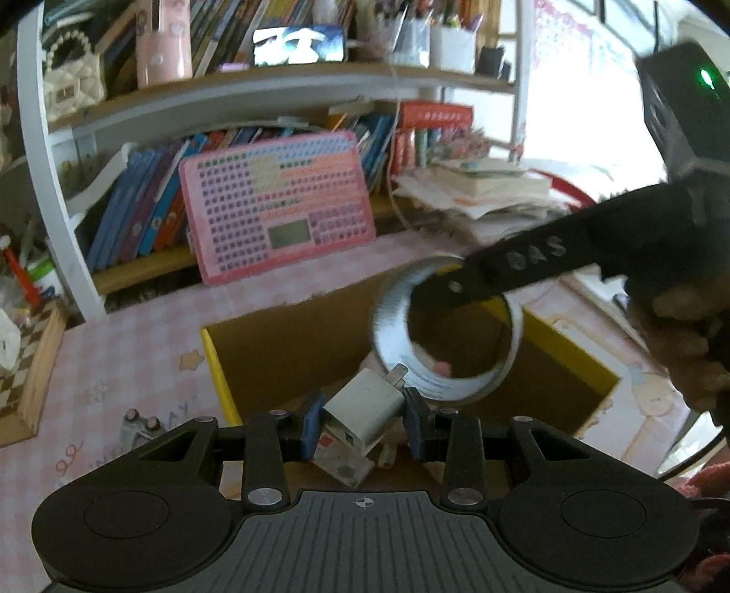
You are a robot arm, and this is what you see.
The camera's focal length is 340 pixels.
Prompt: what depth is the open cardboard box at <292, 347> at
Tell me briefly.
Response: 29.4 cm.

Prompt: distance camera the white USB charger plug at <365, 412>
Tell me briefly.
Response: Somewhere near 12.7 cm.

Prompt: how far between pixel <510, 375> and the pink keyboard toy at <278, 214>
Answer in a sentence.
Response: It comes to 43.0 cm.

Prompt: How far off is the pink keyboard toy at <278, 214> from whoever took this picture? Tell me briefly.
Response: Roughly 53.5 cm.

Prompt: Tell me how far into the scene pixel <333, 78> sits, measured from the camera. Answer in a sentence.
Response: The depth is 54.1 cm.

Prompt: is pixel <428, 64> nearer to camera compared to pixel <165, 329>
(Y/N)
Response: N

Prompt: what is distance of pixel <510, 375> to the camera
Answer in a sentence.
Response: It's roughly 29.4 cm from the lens.

